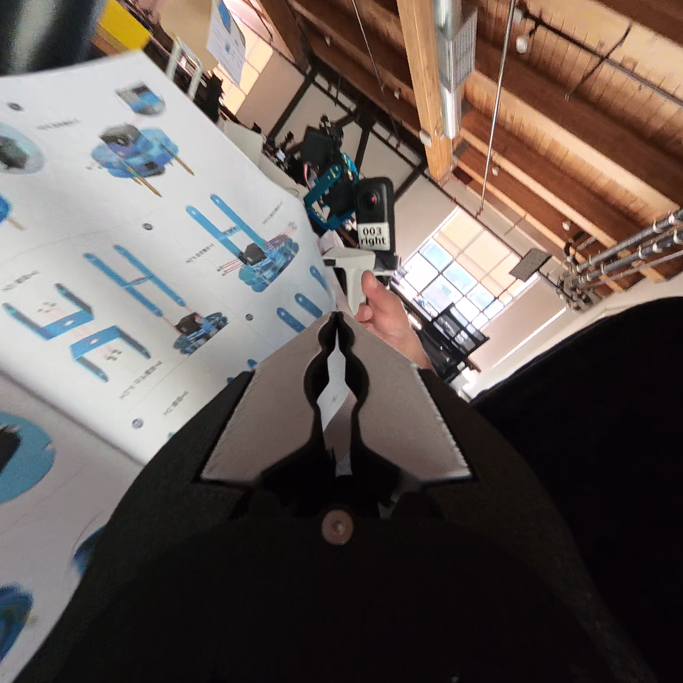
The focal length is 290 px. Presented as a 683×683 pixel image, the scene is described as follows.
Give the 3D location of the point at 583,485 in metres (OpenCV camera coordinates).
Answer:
(0.179, 0.106, 0.212)

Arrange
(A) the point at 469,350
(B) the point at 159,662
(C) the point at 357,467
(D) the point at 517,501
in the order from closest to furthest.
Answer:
(B) the point at 159,662 < (D) the point at 517,501 < (C) the point at 357,467 < (A) the point at 469,350

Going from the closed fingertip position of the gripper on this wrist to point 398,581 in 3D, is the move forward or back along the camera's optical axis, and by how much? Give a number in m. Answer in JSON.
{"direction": "back", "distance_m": 0.108}

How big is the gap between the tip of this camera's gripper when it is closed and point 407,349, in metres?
0.232

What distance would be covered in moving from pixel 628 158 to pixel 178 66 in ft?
13.626

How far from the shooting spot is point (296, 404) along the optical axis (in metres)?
0.082

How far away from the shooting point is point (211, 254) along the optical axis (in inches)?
7.63

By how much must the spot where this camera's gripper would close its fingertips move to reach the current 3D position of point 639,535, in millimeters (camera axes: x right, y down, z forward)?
(185, 135, 25)

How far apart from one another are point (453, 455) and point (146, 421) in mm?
146

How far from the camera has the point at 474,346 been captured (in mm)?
2434

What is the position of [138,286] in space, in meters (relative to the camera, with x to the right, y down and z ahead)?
(-0.115, -0.031, 0.162)

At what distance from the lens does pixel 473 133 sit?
4.598 meters

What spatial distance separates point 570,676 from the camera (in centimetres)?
3.7

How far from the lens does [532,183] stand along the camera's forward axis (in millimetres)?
4395

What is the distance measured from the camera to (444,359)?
261.4 centimetres

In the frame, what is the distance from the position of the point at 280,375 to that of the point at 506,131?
6003 millimetres

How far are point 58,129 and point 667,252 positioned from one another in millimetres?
5548

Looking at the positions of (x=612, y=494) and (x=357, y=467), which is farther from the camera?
(x=612, y=494)

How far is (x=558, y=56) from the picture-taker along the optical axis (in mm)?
2948

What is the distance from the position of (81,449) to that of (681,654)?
307 mm

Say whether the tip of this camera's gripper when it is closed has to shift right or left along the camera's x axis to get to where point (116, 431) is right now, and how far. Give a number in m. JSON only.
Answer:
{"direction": "left", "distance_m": 0.108}

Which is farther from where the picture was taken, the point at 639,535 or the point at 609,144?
the point at 609,144

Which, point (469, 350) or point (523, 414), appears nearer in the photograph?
point (523, 414)

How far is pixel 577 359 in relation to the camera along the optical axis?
11.45 inches

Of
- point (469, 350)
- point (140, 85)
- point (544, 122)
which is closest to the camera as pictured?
point (140, 85)

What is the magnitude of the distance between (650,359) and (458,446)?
294mm

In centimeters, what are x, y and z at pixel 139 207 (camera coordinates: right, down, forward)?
(-12.4, -8.2, 17.6)
